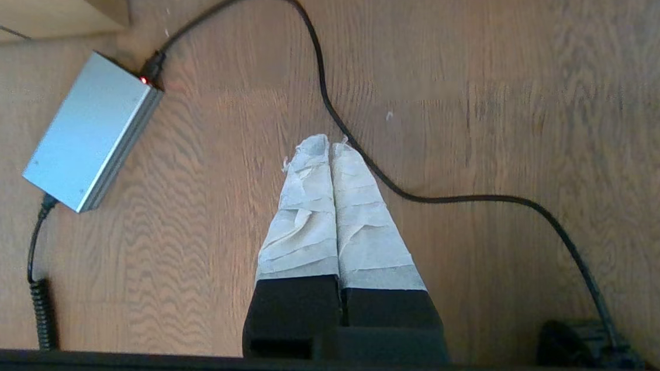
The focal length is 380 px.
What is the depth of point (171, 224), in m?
0.606
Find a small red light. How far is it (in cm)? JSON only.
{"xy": [144, 79], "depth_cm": 55.5}
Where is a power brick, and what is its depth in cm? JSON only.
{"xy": [90, 131], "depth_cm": 55.2}
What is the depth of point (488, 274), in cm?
58.0
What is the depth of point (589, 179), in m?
0.567
